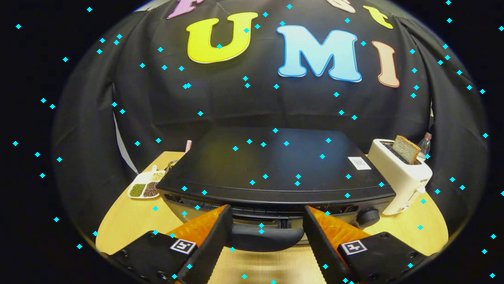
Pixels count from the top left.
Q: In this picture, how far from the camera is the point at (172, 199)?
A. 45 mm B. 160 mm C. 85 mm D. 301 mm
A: B. 160 mm
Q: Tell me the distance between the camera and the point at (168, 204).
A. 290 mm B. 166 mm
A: B. 166 mm
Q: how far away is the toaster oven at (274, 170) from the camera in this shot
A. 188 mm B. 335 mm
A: A. 188 mm
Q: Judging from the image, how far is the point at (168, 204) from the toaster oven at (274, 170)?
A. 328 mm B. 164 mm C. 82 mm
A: B. 164 mm
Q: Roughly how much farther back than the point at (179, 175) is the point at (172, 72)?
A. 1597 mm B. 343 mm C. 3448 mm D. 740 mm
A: B. 343 mm
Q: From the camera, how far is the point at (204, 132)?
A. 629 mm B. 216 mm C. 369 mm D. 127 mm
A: A. 629 mm
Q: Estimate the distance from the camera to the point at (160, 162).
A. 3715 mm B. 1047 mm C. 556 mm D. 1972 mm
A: C. 556 mm
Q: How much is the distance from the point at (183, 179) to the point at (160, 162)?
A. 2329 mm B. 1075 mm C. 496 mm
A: C. 496 mm
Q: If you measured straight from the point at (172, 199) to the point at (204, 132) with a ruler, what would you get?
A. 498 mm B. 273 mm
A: A. 498 mm
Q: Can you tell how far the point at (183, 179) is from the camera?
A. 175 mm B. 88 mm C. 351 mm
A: A. 175 mm
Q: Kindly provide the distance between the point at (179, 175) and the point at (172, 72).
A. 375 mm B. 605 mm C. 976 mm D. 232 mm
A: B. 605 mm
